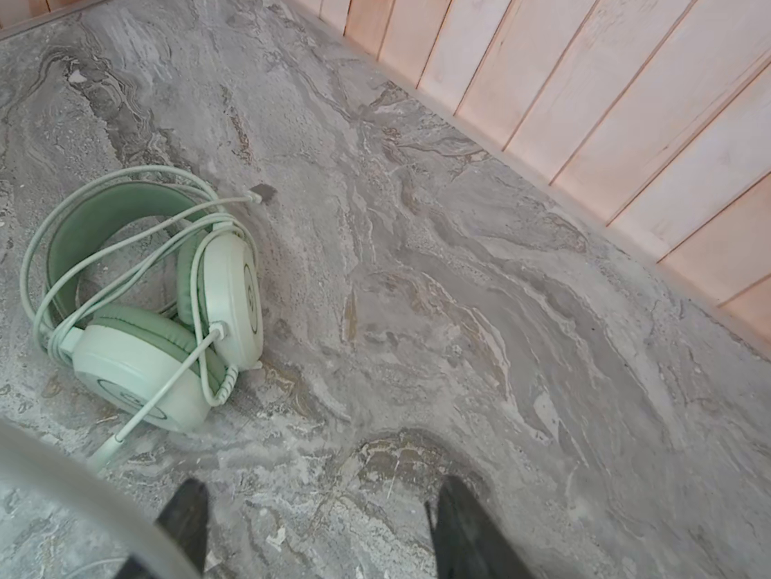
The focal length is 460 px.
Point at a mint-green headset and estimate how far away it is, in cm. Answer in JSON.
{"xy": [160, 363], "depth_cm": 28.4}
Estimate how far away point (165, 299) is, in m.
0.41
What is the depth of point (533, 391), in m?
0.41
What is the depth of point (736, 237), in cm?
46.9
